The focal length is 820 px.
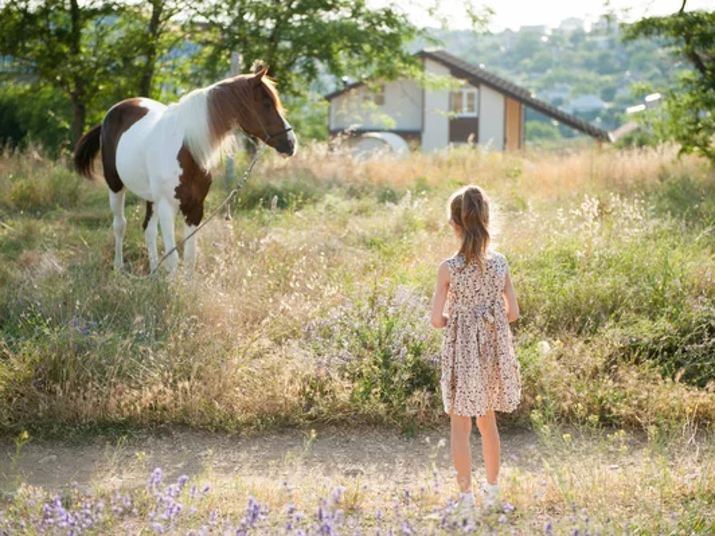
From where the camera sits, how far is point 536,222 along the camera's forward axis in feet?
27.1

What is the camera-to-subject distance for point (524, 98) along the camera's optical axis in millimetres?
36632

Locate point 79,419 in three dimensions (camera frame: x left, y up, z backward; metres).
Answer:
(1.64, -0.90, -4.86)

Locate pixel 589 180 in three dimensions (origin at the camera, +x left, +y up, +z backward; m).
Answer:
(-3.17, 1.20, -11.21)

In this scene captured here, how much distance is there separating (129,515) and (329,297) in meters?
2.78

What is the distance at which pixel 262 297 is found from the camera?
20.4 feet

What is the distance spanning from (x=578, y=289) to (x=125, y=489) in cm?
371

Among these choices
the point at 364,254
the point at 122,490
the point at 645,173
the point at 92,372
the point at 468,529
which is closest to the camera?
the point at 468,529

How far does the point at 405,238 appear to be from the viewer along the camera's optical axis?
7952mm

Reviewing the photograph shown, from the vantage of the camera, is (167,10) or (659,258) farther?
(167,10)

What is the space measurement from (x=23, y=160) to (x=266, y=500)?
1027 centimetres

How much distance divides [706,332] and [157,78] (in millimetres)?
13103

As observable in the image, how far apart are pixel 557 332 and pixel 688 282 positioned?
1.18 metres

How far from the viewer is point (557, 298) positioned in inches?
242

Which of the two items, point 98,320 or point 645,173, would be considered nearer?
point 98,320

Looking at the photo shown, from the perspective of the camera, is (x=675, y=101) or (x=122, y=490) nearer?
(x=122, y=490)

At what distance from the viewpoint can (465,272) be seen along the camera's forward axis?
372cm

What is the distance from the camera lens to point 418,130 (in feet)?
126

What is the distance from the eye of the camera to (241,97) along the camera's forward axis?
6.62 metres

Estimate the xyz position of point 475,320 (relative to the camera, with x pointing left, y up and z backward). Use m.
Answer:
(-0.54, -0.24, -3.75)

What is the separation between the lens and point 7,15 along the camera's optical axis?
48.1 feet

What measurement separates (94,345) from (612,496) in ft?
10.7

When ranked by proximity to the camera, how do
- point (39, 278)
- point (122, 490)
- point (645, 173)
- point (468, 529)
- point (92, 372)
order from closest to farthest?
point (468, 529)
point (122, 490)
point (92, 372)
point (39, 278)
point (645, 173)
